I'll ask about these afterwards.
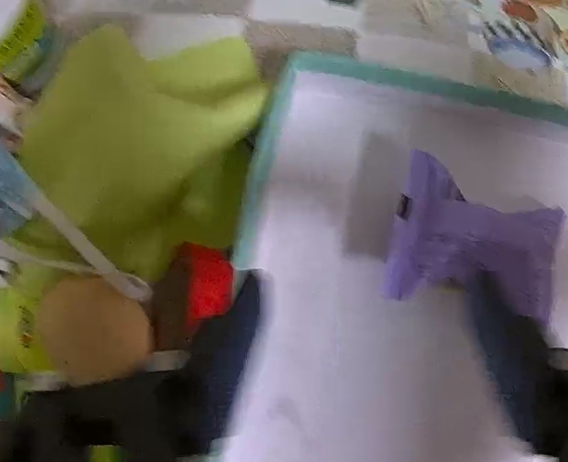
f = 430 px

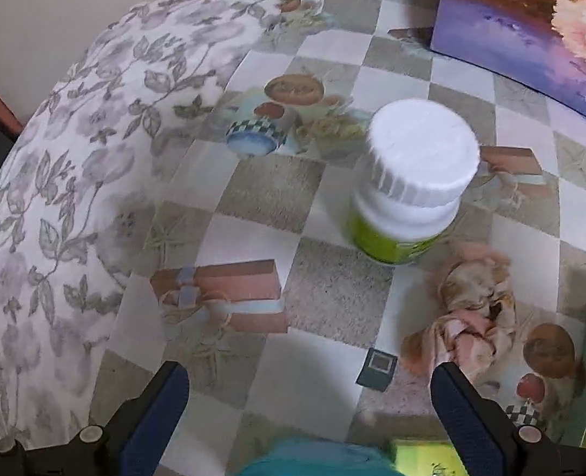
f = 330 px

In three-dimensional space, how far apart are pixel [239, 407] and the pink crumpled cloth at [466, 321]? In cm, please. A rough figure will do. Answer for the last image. around 15 centimetres
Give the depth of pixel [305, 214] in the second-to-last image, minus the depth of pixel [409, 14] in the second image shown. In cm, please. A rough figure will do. -10 centimetres
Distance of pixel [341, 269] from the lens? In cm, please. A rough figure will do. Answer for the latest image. around 21 centimetres
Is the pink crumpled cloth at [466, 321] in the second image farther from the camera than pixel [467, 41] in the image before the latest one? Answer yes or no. no
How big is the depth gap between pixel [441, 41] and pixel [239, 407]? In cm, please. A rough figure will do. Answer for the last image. around 8 centimetres
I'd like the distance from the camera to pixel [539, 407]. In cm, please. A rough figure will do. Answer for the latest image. around 16 centimetres
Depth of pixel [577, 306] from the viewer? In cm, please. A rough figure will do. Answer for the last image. around 18 centimetres
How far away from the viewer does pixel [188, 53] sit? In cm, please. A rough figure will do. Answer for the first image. around 22 centimetres
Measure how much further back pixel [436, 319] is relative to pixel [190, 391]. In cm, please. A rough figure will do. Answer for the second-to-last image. around 11 centimetres
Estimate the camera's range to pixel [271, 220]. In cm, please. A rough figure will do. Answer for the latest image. around 23 centimetres
